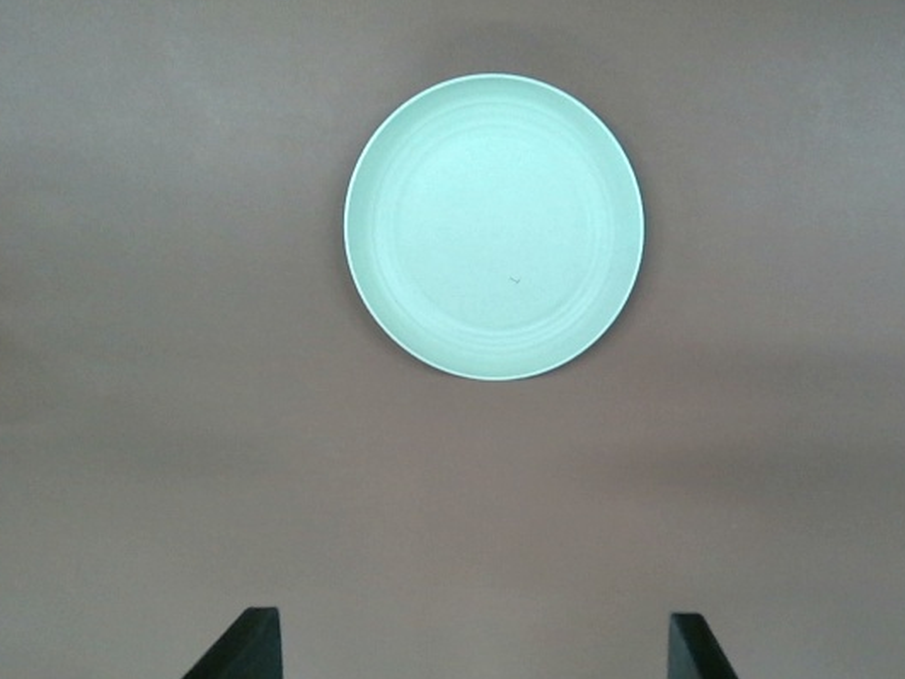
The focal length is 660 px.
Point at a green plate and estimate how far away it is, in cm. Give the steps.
Location: (495, 220)
Edges: (494, 74), (494, 379)
Size in pixels = 379 - 74 = 305 px
Physical size ~ 22.7 cm
Depth = focal length * physical size / size in pixels = 660 * 22.7 / 305 = 49.1 cm
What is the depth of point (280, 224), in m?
0.520
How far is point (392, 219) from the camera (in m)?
0.510
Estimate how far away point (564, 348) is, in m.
0.527
